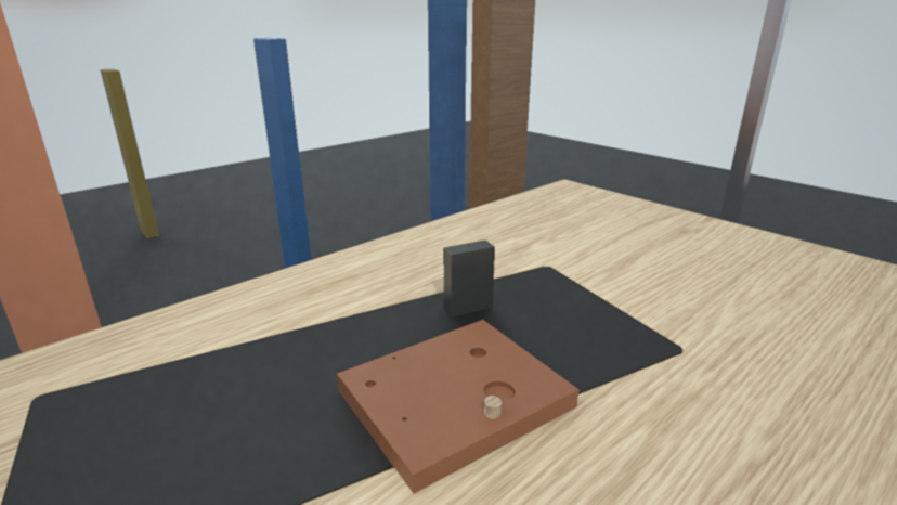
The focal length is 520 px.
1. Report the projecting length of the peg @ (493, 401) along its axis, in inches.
0.5
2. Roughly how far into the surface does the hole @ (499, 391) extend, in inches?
0.2
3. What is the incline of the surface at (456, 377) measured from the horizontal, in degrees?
0
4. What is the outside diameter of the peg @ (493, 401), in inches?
0.5
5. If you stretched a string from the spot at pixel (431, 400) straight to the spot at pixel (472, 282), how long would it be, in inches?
7.1
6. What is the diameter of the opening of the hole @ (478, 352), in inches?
0.7
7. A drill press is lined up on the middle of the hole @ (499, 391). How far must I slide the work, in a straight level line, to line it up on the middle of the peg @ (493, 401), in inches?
1.1
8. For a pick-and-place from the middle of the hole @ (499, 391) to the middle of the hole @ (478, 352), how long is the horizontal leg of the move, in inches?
2.3
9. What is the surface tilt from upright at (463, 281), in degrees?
0
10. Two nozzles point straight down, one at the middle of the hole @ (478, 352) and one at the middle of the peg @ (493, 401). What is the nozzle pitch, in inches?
3.3
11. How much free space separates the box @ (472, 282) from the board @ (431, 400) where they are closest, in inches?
1.8
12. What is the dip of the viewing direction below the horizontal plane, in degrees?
25
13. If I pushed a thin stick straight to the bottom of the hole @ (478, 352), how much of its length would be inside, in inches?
0.3
